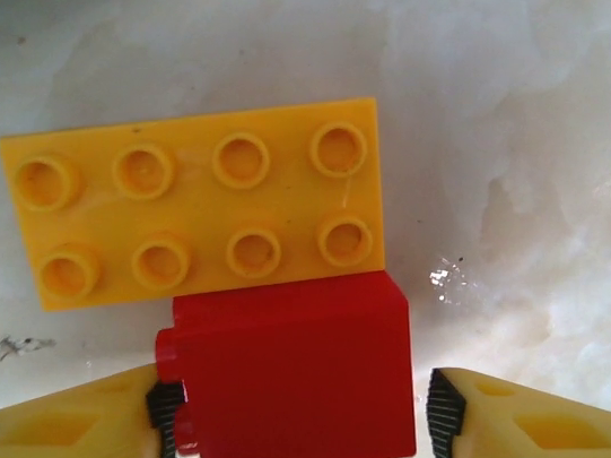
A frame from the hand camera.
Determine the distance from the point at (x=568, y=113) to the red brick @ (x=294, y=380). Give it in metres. 0.083 m
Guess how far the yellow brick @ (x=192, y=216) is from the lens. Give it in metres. 0.076 m
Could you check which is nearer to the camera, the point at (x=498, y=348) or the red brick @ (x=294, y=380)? The red brick @ (x=294, y=380)
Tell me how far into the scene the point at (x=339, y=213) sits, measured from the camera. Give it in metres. 0.078 m
